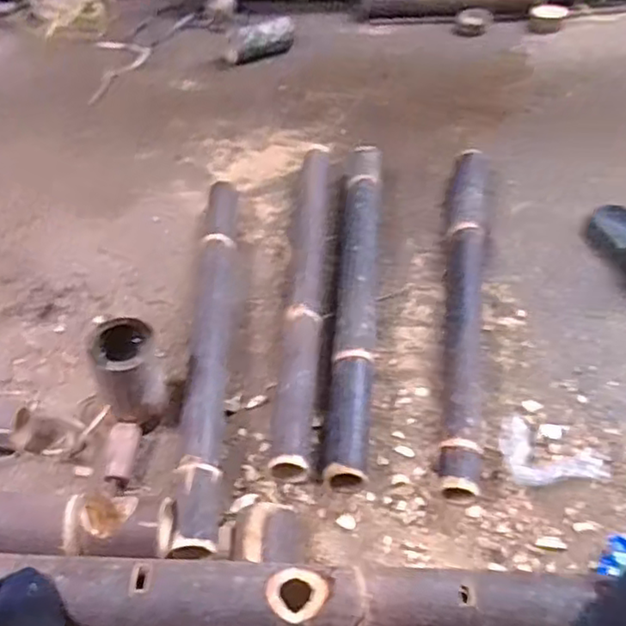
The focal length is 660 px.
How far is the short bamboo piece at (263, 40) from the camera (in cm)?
158.2
